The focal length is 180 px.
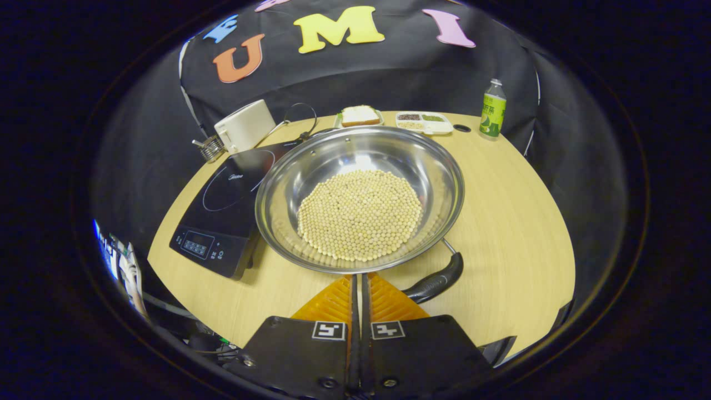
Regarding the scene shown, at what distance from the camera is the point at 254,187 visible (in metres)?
0.28

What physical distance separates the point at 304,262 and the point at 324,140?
8.87 inches

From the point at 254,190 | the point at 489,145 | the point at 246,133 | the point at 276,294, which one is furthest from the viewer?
the point at 246,133

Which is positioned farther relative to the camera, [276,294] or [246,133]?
[246,133]

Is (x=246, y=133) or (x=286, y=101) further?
(x=286, y=101)

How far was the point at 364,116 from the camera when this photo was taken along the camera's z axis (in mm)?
467

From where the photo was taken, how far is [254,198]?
26.1 cm

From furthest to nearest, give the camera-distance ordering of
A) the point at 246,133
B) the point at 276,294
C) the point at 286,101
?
1. the point at 286,101
2. the point at 246,133
3. the point at 276,294

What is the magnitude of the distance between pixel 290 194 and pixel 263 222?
0.08 metres

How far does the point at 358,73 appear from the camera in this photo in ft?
1.73

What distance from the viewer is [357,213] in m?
0.24

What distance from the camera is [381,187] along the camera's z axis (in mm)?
264

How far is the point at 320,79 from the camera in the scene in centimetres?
55.5

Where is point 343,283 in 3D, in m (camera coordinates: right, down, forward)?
(-0.010, 0.068, 0.124)

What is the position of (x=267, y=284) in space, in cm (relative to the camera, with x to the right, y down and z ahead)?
(-12.7, 13.0, 20.7)

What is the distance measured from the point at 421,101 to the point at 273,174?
0.68 meters

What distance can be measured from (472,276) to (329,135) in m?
0.32

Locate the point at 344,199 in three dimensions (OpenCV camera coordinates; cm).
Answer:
(-1.9, -0.8, 26.2)

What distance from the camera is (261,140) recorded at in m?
0.56

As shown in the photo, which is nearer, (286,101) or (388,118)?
(388,118)

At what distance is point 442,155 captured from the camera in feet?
0.70

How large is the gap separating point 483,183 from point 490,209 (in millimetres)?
69

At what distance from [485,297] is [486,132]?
438 mm
